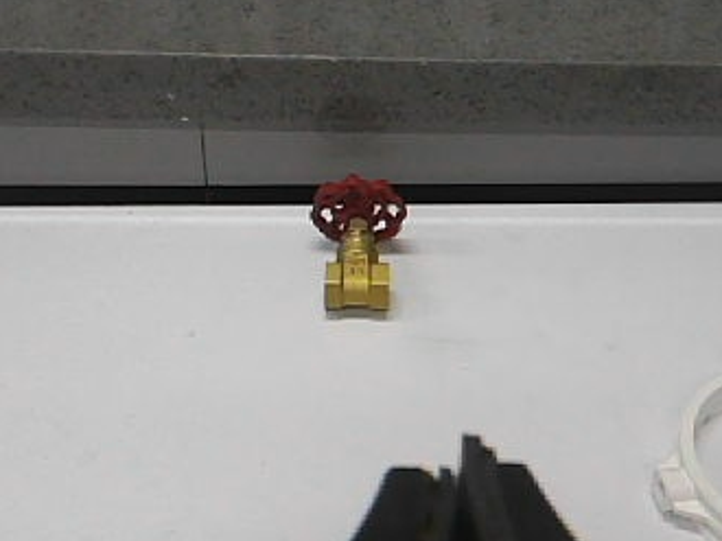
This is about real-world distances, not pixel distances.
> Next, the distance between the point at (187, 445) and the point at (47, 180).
22.9 cm
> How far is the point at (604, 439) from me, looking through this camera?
49.2 cm
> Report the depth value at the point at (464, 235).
62.2 cm
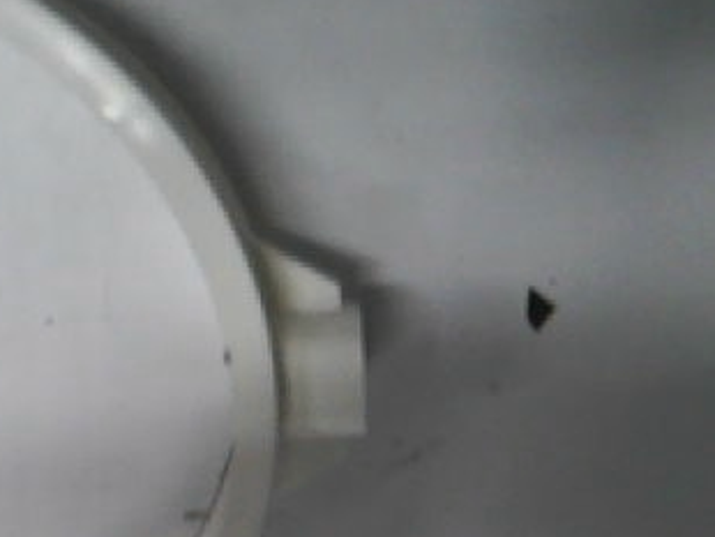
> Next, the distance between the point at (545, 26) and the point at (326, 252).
4.3 cm
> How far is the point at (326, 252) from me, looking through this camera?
16.8 cm
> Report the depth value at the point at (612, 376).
17.4 cm
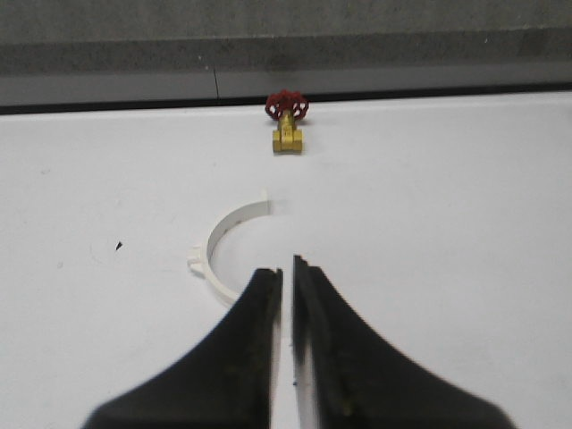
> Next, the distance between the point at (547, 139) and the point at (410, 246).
24.0 cm
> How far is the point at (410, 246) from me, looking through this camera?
40.5 cm
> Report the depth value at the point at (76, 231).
42.6 cm
